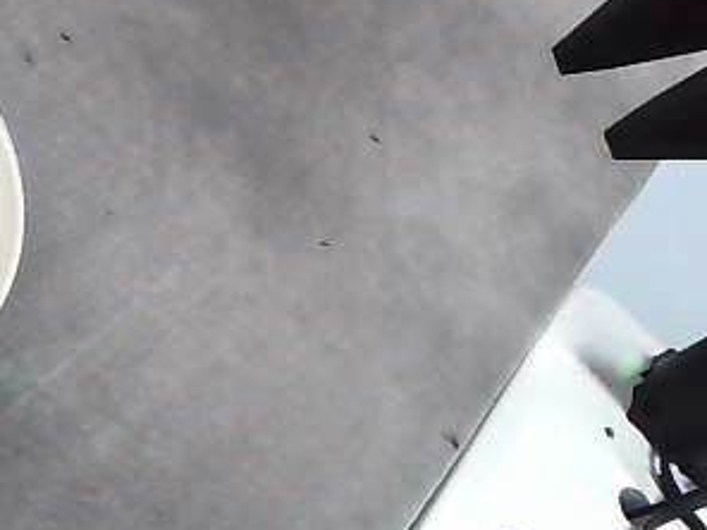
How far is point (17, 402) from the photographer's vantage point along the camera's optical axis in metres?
0.379

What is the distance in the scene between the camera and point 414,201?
54.9cm

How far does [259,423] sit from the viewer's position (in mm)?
433

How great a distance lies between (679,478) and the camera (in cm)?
54.1

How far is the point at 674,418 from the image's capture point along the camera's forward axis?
1.737 ft

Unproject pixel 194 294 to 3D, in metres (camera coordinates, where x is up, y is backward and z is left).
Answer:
(-0.012, -0.445, 0.066)

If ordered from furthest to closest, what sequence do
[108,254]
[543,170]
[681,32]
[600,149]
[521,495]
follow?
[600,149] → [543,170] → [521,495] → [108,254] → [681,32]

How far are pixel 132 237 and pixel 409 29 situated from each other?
24.2 centimetres

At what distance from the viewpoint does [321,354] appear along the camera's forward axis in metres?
0.468

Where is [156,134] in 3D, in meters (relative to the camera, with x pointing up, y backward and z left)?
(0.058, -0.474, 0.087)

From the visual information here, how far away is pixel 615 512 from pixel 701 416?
0.058 meters

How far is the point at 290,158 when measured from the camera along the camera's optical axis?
0.515 m

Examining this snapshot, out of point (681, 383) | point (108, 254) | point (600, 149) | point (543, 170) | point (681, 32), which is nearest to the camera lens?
point (681, 32)

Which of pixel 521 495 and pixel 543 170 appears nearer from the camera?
pixel 521 495

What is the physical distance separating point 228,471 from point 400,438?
8.9cm

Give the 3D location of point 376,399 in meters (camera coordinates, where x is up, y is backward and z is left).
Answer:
(-0.059, -0.474, -0.010)

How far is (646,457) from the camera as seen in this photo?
21.64 inches

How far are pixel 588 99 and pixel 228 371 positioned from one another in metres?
0.341

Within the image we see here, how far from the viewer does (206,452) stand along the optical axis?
41.3cm

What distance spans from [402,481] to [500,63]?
0.942 feet

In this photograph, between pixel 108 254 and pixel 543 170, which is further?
pixel 543 170

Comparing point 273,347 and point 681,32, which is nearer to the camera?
point 681,32

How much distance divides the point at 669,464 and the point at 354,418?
17.1 cm
